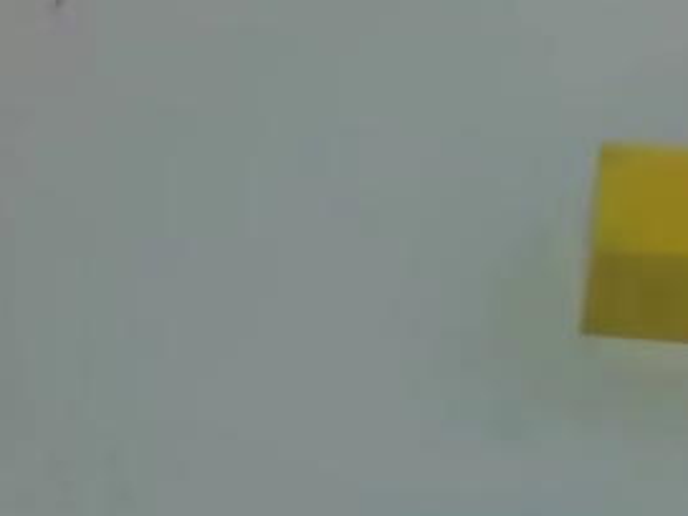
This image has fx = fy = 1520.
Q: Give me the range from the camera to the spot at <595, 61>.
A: Somewhere near 0.514 m.
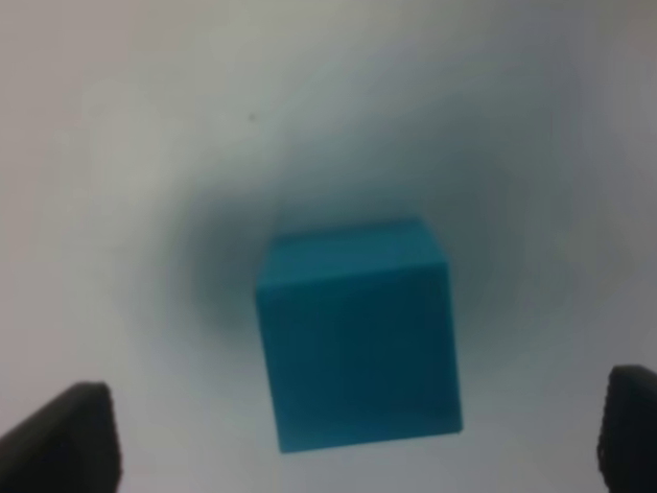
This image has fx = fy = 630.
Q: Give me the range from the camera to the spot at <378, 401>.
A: Somewhere near 0.127 m.
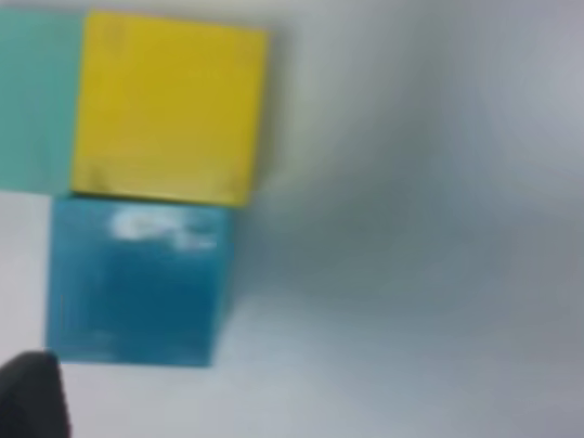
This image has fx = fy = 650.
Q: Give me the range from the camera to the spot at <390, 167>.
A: Somewhere near 0.182 m.
